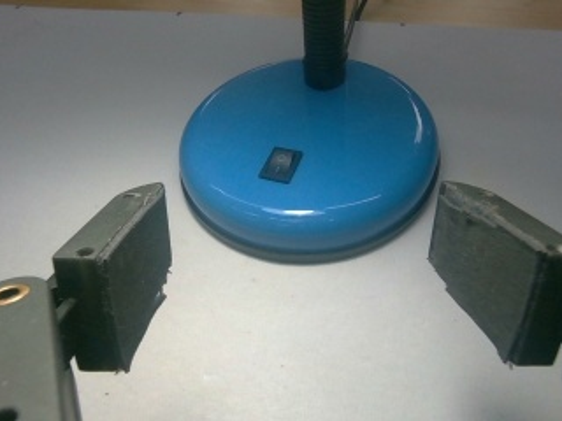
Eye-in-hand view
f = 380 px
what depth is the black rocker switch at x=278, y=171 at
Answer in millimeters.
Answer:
184mm
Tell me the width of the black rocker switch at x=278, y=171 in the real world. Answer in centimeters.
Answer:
1.5cm
